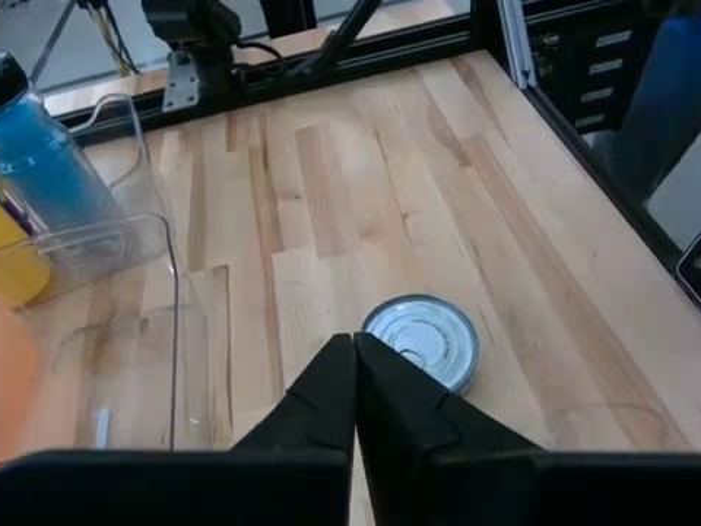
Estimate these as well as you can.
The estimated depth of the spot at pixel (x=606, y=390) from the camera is 34.1 centimetres.
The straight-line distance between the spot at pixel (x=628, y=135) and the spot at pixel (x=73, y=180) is 79.1 centimetres.
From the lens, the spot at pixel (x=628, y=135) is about 77.9 centimetres away.
